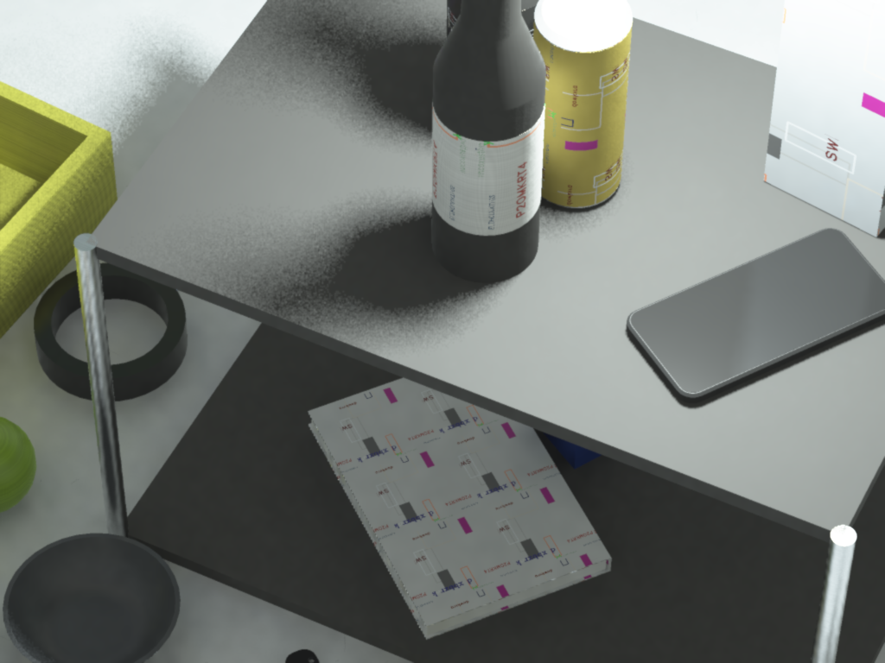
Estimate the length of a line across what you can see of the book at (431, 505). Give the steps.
True size ≈ 12.7 cm
Edges: (371, 539), (542, 445)
Size in pixels = √((542 − 371)² + (539 − 445)²) = 195 px
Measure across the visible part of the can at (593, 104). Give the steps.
True size ≈ 4.6 cm
Edges: (545, 104), (626, 104)
Size in pixels = 626 − 545 = 81 px
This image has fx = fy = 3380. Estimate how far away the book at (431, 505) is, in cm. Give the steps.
Depth = focal length × true size / size in pixels = 3380 × 12.7 / 195 = 220.1 cm
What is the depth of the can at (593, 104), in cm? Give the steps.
Depth = focal length × true size / size in pixels = 3380 × 4.6 / 81 = 192.0 cm
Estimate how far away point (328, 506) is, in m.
2.115
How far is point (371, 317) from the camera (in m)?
1.859
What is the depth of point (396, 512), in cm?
209.4
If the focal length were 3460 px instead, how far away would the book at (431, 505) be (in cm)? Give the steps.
Depth = focal length × true size / size in pixels = 3460 × 12.7 / 195 = 225.3 cm
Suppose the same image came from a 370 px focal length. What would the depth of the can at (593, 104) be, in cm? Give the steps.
Depth = focal length × true size / size in pixels = 370 × 4.6 / 81 = 21.0 cm
